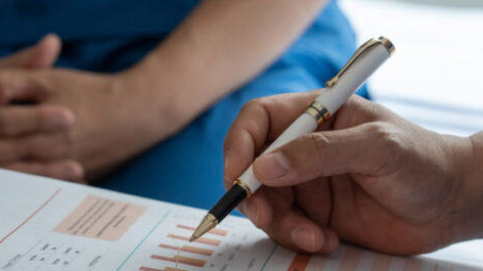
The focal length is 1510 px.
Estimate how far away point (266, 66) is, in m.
0.967
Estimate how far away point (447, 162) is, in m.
0.757
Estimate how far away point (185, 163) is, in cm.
90.5
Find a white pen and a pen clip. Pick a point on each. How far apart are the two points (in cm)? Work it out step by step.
White pen: pixel (304, 124), depth: about 75.4 cm
Pen clip: pixel (358, 54), depth: about 76.8 cm
Difference in the image plane: about 4.6 cm
Depth difference = 76.8 - 75.4 = 1.4 cm
Straight-line distance = sqrt(difference in the image plane^2 + depth difference^2) = sqrt(4.6^2 + 1.4^2) = 4.8 cm
